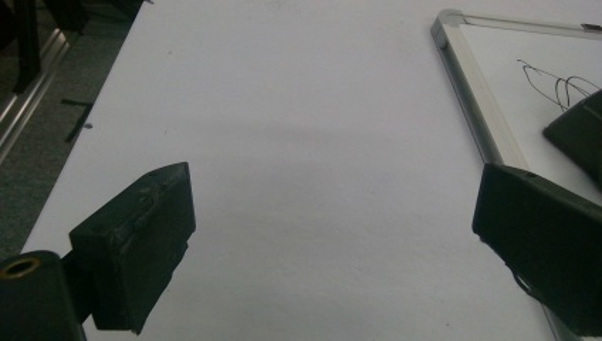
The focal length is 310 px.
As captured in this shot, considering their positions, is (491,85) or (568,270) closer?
(568,270)

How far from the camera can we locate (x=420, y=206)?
168 millimetres

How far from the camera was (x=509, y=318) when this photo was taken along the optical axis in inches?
5.54

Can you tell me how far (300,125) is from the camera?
0.188 meters

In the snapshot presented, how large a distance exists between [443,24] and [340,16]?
8.5 centimetres

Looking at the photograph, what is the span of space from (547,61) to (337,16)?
0.173 meters

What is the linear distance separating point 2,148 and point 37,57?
0.361 metres

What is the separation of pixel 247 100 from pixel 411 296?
14.2 centimetres

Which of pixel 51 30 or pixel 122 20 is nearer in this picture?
pixel 51 30

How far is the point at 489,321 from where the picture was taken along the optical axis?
0.139 meters

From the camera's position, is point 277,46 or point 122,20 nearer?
point 277,46

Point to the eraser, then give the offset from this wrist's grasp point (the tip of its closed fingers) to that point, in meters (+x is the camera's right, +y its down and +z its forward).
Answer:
(578, 131), offset (0.154, -0.031, 0.067)

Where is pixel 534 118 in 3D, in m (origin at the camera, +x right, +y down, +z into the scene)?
(0.160, -0.036, 0.209)

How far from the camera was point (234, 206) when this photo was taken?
0.503 ft

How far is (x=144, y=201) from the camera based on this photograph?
0.070 meters

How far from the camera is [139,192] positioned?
0.242 ft

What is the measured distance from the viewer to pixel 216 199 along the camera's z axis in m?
0.154

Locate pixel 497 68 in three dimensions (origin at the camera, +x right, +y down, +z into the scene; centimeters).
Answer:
(15.0, -7.8, 23.4)
